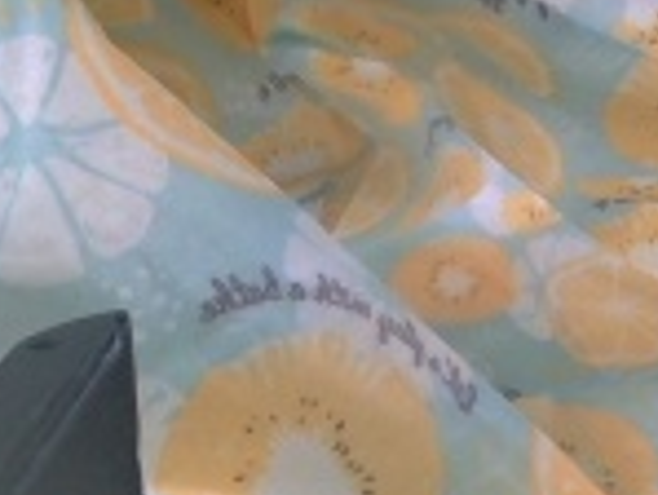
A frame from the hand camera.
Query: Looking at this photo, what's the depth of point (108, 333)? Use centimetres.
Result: 9.3 centimetres from the camera.
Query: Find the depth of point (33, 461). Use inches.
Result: It's 2.9 inches away.
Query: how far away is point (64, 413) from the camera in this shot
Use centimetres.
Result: It's 8.1 centimetres away.
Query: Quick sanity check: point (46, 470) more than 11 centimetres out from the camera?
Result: No.
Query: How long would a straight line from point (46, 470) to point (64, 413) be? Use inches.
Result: Estimated: 0.3 inches.
